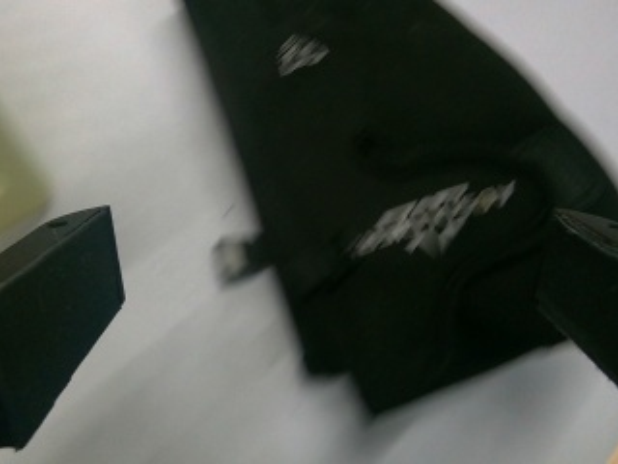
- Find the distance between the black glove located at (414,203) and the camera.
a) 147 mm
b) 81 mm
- a
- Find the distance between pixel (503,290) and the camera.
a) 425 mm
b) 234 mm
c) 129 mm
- c
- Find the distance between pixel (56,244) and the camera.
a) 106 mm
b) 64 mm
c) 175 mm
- b
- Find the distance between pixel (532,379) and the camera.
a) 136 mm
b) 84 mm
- a
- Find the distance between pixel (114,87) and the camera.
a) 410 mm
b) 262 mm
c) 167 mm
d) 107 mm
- c
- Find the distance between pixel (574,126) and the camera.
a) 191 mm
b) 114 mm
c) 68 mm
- a
